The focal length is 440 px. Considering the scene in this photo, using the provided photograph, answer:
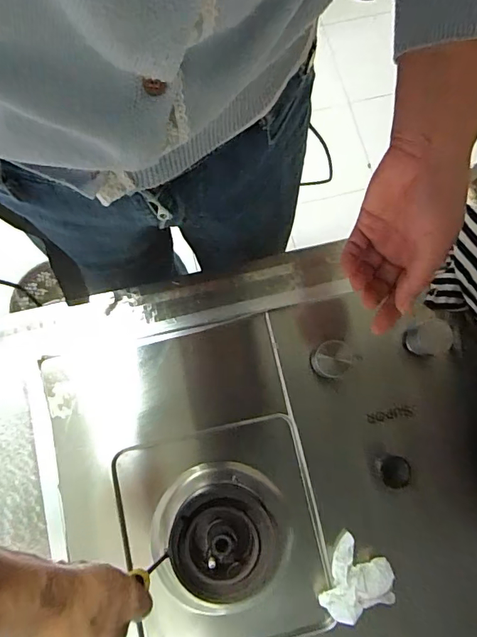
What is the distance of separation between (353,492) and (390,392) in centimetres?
16.1

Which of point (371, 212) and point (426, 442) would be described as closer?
point (371, 212)

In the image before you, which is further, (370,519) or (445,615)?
(370,519)

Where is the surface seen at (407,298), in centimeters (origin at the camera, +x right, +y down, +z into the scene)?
(12.8, -1.6, 33.9)

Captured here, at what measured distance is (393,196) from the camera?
33.3cm

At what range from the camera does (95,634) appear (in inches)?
10.32

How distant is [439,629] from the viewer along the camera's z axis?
541 mm

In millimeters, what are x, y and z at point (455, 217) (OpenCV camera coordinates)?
(155, -72, 319)

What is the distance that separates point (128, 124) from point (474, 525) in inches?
22.15

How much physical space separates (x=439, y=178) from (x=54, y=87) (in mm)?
243

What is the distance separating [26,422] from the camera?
48.3 cm

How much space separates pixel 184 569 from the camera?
0.427 m

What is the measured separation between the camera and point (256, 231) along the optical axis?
55.3 cm

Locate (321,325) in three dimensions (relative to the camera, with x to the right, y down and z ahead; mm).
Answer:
(134, 10, 716)

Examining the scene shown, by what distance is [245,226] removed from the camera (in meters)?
0.520

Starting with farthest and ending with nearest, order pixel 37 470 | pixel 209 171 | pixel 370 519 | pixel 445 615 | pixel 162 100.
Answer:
1. pixel 370 519
2. pixel 445 615
3. pixel 37 470
4. pixel 209 171
5. pixel 162 100

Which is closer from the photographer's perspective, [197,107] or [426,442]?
[197,107]

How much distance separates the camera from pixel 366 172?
1.408 m

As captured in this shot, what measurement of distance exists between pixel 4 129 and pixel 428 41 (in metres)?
0.265

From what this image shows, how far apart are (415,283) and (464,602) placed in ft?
1.402

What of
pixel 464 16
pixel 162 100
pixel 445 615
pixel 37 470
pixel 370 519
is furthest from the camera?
pixel 370 519

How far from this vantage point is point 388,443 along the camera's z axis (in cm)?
62.4
